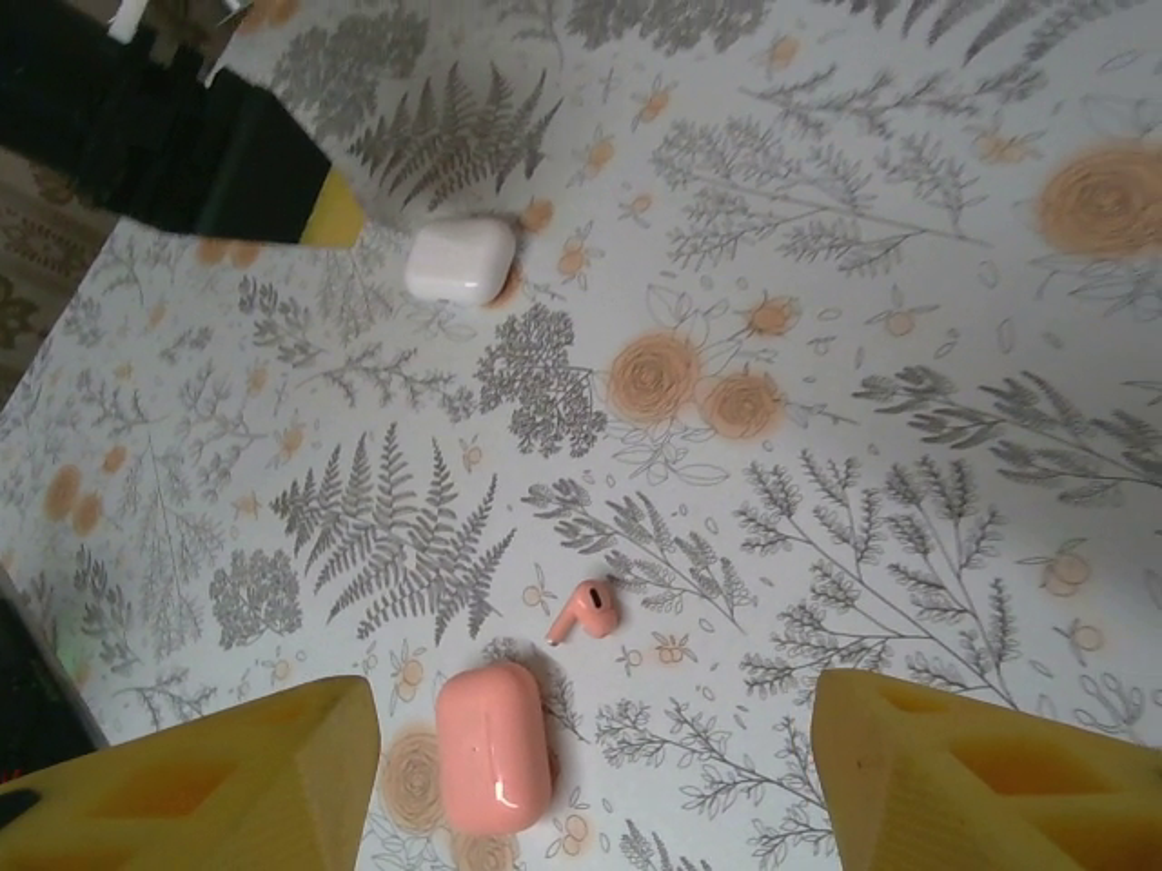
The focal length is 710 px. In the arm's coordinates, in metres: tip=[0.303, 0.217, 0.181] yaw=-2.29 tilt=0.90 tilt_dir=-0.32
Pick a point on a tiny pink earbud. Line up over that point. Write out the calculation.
Tiny pink earbud: pixel (585, 608)
Spot straight below the gripper: (817, 704)
Error right in the image ≈ -0.078 m
Error up in the image ≈ 0.036 m
Image right, in the arm's axes = (cos(yaw), sin(yaw)) = (cos(-2.29), sin(-2.29)) = (-0.659, -0.752)
Image up, in the arm's axes = (-sin(yaw), cos(yaw)) = (0.752, -0.659)
Move = error right × image right + error up × image up = -0.078 × (-0.659, -0.752) + 0.036 × (0.752, -0.659) = (0.078, 0.035) m
New position = tip + move = (0.303, 0.217) + (0.078, 0.035) = (0.381, 0.252) m
Length of the move = √(0.078² + 0.035²) = 0.085 m
Lined up before moving (within 0.02 m)? 0.085 ≥ 0.02, so no
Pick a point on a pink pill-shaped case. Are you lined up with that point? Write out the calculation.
Pink pill-shaped case: pixel (494, 746)
Spot straight below the gripper: (817, 704)
Error right in the image ≈ -0.113 m
Error up in the image ≈ -0.012 m
Image right, in the arm's axes = (cos(yaw), sin(yaw)) = (cos(-2.29), sin(-2.29)) = (-0.659, -0.752)
Image up, in the arm's axes = (-sin(yaw), cos(yaw)) = (0.752, -0.659)
Move = error right × image right + error up × image up = -0.113 × (-0.659, -0.752) + (-0.012) × (0.752, -0.659) = (0.065, 0.093) m
New position = tip + move = (0.303, 0.217) + (0.065, 0.093) = (0.368, 0.310) m
Length of the move = √(0.065² + 0.093²) = 0.113 m
Lined up (within 0.02 m)? 0.113 ≥ 0.02, so no
